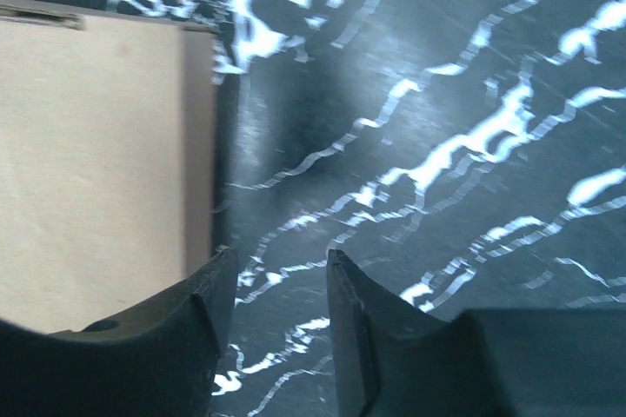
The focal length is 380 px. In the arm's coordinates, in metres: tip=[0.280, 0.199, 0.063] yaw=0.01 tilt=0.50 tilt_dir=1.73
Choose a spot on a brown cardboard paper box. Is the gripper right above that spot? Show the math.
Brown cardboard paper box: at (72, 102)
Spot straight below the gripper: (290, 210)
Gap right in the image ≈ -0.068 m
Gap up in the image ≈ 0.060 m
Image right, in the arm's axes = (cos(yaw), sin(yaw)) = (cos(0.01), sin(0.01)) = (1.000, 0.010)
Image up, in the arm's axes = (-sin(yaw), cos(yaw)) = (-0.010, 1.000)
Move = gap right · image right + gap up · image up = -0.068 · (1.000, 0.010) + 0.060 · (-0.010, 1.000) = (-0.069, 0.059) m
Goal = tip + move = (0.280, 0.199) + (-0.069, 0.059) = (0.211, 0.258) m
Distance to move = √((-0.069)² + 0.059²) = 0.091 m
Lined up (within 0.02 m)? 0.091 ≥ 0.02, so no
